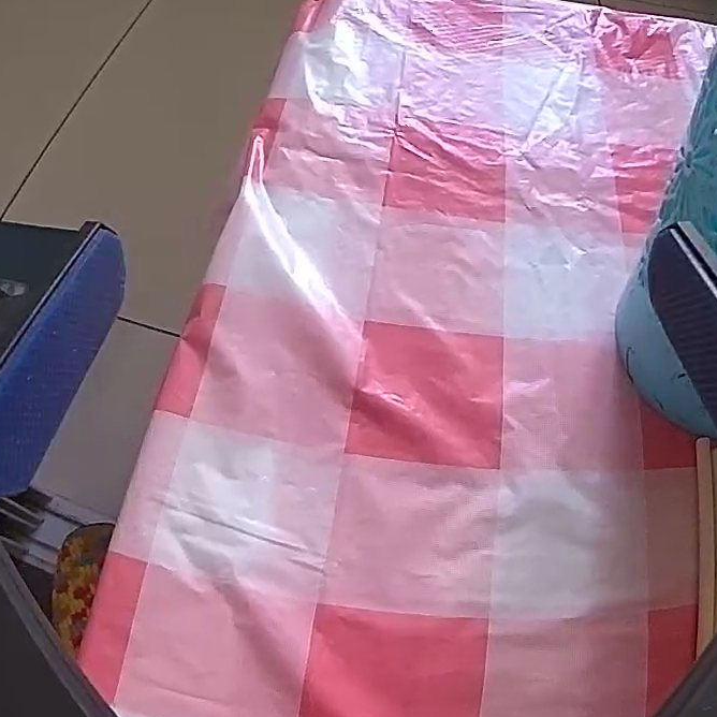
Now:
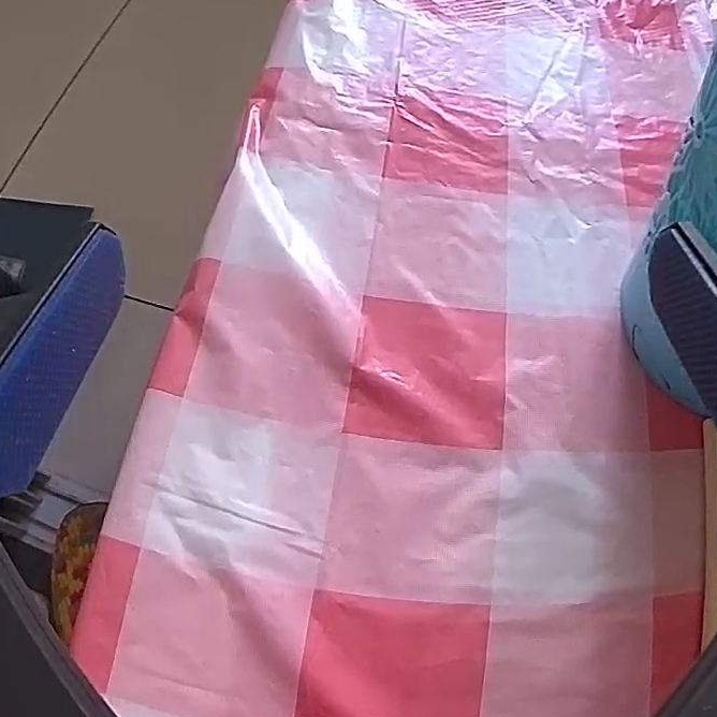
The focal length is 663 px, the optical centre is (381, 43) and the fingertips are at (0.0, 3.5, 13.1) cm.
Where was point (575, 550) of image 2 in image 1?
[571, 565]
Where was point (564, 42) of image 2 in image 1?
[560, 72]
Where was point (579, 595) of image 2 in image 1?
[574, 608]
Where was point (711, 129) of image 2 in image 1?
[699, 159]
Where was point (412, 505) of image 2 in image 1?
[412, 521]
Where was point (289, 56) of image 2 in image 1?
[291, 88]
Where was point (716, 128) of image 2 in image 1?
[705, 158]
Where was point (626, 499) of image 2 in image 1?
[620, 516]
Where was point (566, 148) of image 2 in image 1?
[562, 177]
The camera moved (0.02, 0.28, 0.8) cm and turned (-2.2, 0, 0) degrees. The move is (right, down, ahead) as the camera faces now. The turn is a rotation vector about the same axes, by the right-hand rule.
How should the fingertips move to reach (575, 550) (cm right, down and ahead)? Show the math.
In image 1: (571, 565)
Lens distortion: too large to triangulate
Depth ≈ 16.1 cm
Right of the camera ≈ 6.3 cm
Down from the camera ≈ 16.4 cm
Offset = (right, down, depth) - fingertips = (6.3, 16.4, 16.1) - (0.0, 3.5, 13.1) = (6.3, 12.9, 3.0) cm
Between the fingers? no
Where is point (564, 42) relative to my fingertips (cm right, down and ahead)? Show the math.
In image 1: (560, 72)
Lens distortion: small
With the camera's turn undone = (560, 72) rotated by (2.2, 0, 0) degrees = (560, 47)
Shift in y = 47 - 42 = 5 px, too small to triangulate
Depth ≈ 35.3 cm
Right of the camera ≈ 10.0 cm
Down from the camera ≈ -0.1 cm
Offset = (right, down, depth) - fingertips = (10.0, -0.1, 35.3) - (0.0, 3.5, 13.1) = (10.0, -3.6, 22.2) cm
Between the fingers? no
